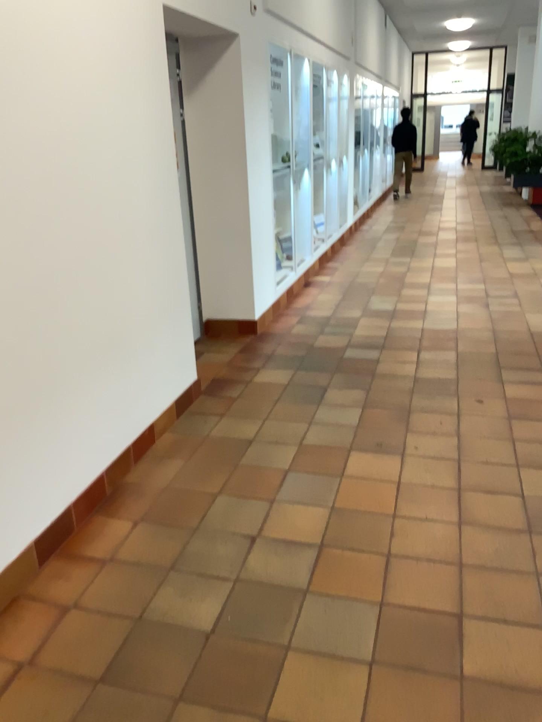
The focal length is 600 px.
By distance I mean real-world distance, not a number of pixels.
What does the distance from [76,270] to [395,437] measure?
5.64 ft

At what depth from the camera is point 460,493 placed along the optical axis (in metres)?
2.55

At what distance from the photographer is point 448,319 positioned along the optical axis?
4801 millimetres

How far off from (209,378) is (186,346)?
388 mm

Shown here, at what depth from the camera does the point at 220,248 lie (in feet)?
15.1

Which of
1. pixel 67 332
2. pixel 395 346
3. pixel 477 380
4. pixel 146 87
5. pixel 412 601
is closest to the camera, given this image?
pixel 412 601

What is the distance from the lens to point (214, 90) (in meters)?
4.18

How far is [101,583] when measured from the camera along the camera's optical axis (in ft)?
6.98

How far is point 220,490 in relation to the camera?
2.66 metres

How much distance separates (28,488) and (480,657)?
62.6 inches

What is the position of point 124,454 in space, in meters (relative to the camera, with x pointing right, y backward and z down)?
(-0.69, -2.85, 0.48)

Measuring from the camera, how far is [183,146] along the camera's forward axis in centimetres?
435

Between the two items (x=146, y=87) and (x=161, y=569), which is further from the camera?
(x=146, y=87)

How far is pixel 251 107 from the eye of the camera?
4.22 metres

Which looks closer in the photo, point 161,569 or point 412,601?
point 412,601

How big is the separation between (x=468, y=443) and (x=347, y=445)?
590 mm

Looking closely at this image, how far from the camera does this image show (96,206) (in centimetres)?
249

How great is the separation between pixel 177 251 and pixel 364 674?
239 centimetres

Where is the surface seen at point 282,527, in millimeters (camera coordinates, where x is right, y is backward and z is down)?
(50, -2395, 692)

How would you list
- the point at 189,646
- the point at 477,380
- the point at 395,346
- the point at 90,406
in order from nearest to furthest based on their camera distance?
the point at 189,646
the point at 90,406
the point at 477,380
the point at 395,346

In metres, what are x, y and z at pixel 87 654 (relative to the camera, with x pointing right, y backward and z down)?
(-0.55, -1.84, 0.92)

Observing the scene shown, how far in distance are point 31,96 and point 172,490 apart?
1655mm

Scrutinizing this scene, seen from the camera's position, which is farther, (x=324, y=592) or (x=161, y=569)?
(x=161, y=569)
